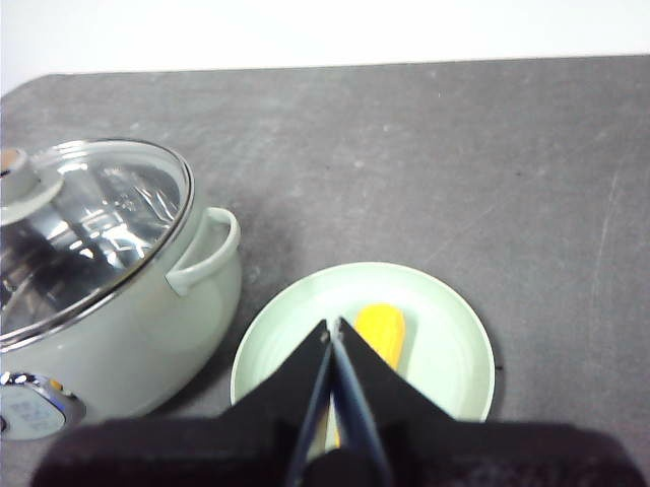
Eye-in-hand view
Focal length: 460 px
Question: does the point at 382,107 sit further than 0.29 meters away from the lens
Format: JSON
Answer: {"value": true}

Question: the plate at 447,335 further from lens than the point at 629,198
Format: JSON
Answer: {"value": false}

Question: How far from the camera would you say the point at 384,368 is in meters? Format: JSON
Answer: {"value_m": 0.099}

